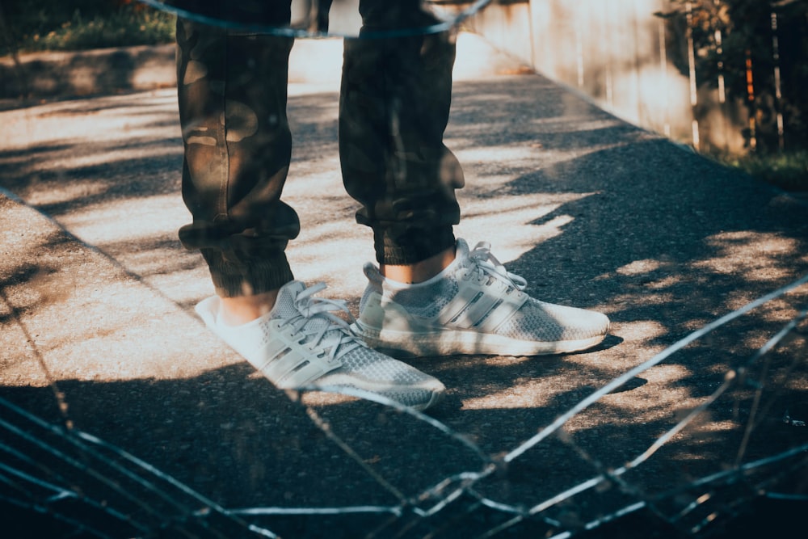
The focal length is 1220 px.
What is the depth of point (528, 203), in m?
2.056
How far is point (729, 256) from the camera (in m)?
1.762
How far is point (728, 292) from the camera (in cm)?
162.8
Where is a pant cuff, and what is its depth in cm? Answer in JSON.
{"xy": [247, 275], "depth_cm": 133.6}
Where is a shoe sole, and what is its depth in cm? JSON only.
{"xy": [465, 343], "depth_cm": 147.8}
